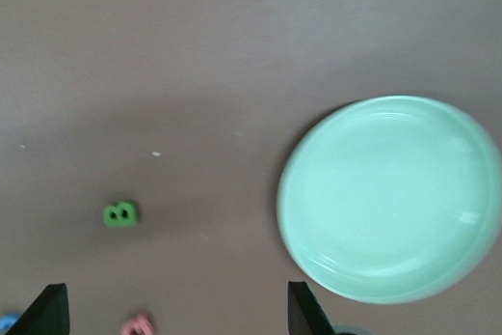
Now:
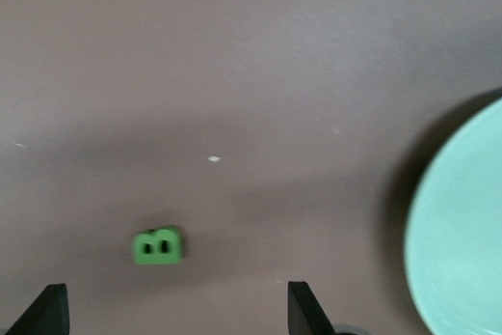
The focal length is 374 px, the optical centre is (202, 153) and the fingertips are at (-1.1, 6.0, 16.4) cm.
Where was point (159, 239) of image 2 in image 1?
[121, 209]
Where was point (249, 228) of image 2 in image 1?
[183, 201]
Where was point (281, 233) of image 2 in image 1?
[206, 204]
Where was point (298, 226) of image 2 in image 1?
[216, 199]
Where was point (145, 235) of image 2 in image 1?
[111, 206]
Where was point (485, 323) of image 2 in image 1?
[321, 249]
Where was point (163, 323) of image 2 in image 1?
[126, 268]
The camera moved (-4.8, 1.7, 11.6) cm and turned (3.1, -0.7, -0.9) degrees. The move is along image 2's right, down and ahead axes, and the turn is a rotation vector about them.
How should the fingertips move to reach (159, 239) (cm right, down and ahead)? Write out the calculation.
Same point in image 1: (121, 209)
Lens distortion: small
Corrected for the turn = (121, 209) rotated by (-3.1, 0.7, 0.9) degrees = (124, 228)
Shift in x = 124 − 159 = -35 px
Pixels from centre = 124 − 202 = -78 px
Depth = (focal length × move right − pixels from centre × move ahead) / shift = (374 × (-4.8) − (-78) × 11.6) / (-35) = (-1795.2 − (-904.8)) / (-35) = -890.4 / (-35) = 25.4 cm
Right of the camera = (x − centre x) × depth / focal length = (159 − 202) × 25.4 / 374 = -2.9 cm
Down from the camera = (y − centre y) × depth / focal length = (239 − 153) × 25.4 / 374 = 5.8 cm
Offset = (right, down, depth) − fingertips = (-2.9, 5.8, 25.4) − (-1.1, 6.0, 16.4) = (-1.8, -0.2, 9.0) cm
Between the fingers? no
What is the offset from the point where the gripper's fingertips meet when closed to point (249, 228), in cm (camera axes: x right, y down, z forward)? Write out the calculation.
Same point in image 1: (183, 201)
Lens distortion: small
Corrected for the turn = (183, 201) rotated by (-3.1, 0.7, 0.9) degrees = (187, 221)
Shift in x = 187 − 249 = -62 px
Pixels from centre = 187 − 202 = -15 px
Depth = (focal length × move right − pixels from centre × move ahead) / shift = (374 × (-4.8) − (-15) × 11.6) / (-62) = (-1795.2 − (-174)) / (-62) = -1621.2 / (-62) = 26.1 cm
Right of the camera = (x − centre x) × depth / focal length = (249 − 202) × 26.1 / 374 = 3.3 cm
Down from the camera = (y − centre y) × depth / focal length = (228 − 153) × 26.1 / 374 = 5.2 cm
Offset = (right, down, depth) − fingertips = (3.3, 5.2, 26.1) − (-1.1, 6.0, 16.4) = (4.4, -0.8, 9.7) cm
Between the fingers? no
